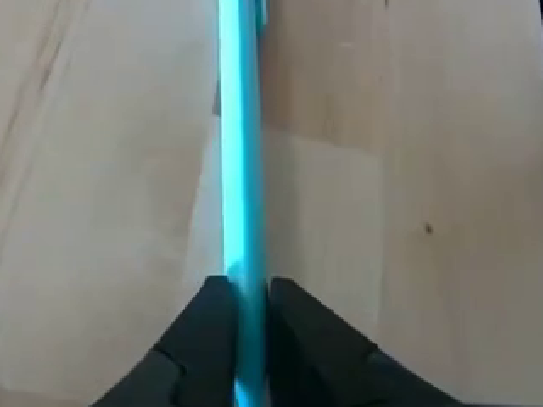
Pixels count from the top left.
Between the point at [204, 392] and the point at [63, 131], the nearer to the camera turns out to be the point at [204, 392].
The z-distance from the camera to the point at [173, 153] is 10.8 centimeters.
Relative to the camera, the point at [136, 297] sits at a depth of 9.4 centimeters.
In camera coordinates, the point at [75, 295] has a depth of 9.1 centimeters.
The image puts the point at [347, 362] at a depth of 7.2 centimeters.
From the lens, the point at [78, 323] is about 9.0 centimeters away.
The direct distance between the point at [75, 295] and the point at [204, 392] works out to 4.0 centimeters.
